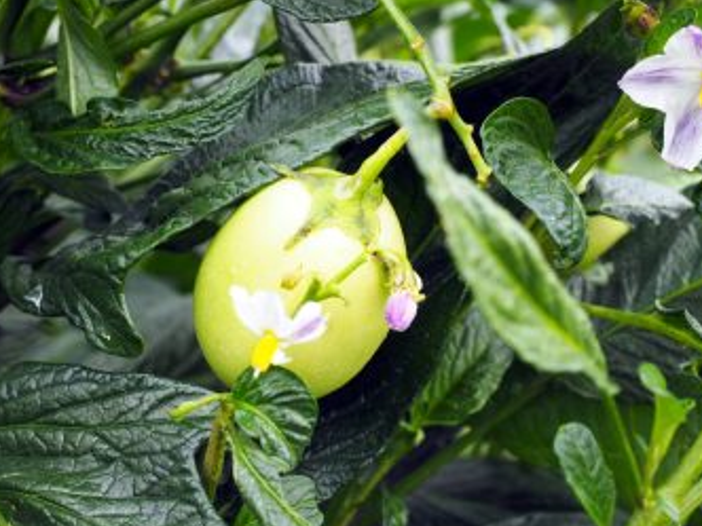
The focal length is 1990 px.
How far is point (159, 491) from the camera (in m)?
0.529
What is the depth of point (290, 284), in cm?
51.3
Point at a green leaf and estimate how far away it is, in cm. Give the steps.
Pixel: (208, 186)
Edge pixels: (34, 313), (402, 64)
Size in the image = sqrt((402 - 34)^2 + (313 - 64)^2) = 444 px
True size ≈ 12.5 cm
Distance = focal length * true size / size in the image = 1990 * 12.5 / 444 = 56.0 cm
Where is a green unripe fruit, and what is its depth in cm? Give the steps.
Pixel: (290, 269)
Edge pixels: (216, 372), (377, 191)
Size in the image = sqrt((377 - 216)^2 + (372 - 191)^2) = 242 px
True size ≈ 6.4 cm
Distance = focal length * true size / size in the image = 1990 * 6.4 / 242 = 52.6 cm
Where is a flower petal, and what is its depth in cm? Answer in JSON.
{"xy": [662, 83], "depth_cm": 55.5}
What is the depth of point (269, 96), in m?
0.587
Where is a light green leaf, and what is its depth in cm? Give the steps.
Pixel: (504, 265)
Edge pixels: (392, 98), (605, 391)
Size in the image = sqrt((605 - 392)^2 + (391 - 98)^2) = 362 px
True size ≈ 7.8 cm
Distance = focal length * true size / size in the image = 1990 * 7.8 / 362 = 42.9 cm
